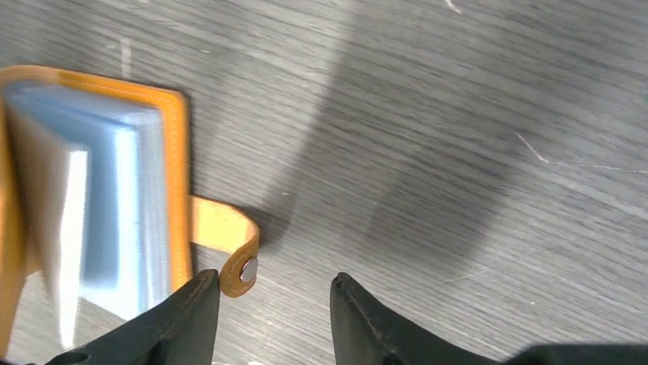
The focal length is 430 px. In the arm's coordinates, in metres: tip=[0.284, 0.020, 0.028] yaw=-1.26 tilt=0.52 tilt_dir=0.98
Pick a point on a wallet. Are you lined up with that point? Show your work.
Wallet: at (89, 228)
Spot straight below the gripper: (291, 250)
Gap right in the image ≈ -0.077 m
Gap up in the image ≈ 0.008 m
Image right, in the arm's axes = (cos(yaw), sin(yaw)) = (cos(-1.26), sin(-1.26)) = (0.306, -0.952)
Image up, in the arm's axes = (-sin(yaw), cos(yaw)) = (0.952, 0.306)
Move = gap right * image right + gap up * image up = -0.077 * (0.306, -0.952) + 0.008 * (0.952, 0.306) = (-0.016, 0.076) m
New position = tip + move = (0.284, 0.020) + (-0.016, 0.076) = (0.268, 0.096) m
Length of the move = sqrt((-0.016)^2 + 0.076^2) = 0.078 m
Lined up (within 0.02 m)? 0.078 >= 0.02, so no
